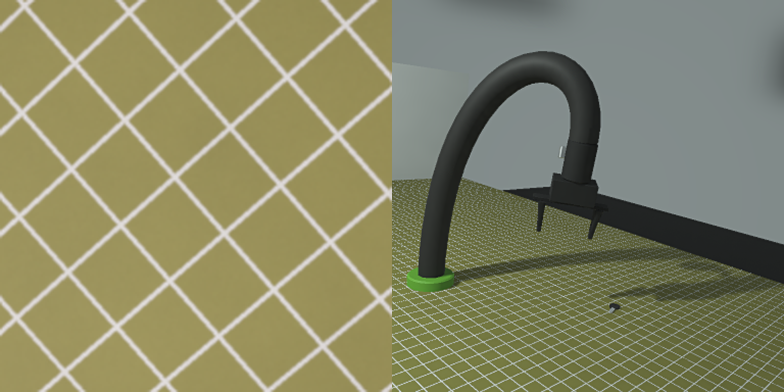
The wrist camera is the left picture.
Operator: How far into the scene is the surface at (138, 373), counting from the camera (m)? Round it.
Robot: 0.30m.
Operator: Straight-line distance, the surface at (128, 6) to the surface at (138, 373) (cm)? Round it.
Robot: 12cm.
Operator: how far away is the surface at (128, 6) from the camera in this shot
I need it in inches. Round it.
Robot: 11in.
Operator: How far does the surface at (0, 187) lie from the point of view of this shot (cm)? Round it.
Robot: 30cm.
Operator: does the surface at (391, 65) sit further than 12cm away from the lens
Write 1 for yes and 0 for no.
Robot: 1
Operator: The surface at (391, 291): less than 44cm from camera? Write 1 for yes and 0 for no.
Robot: 1
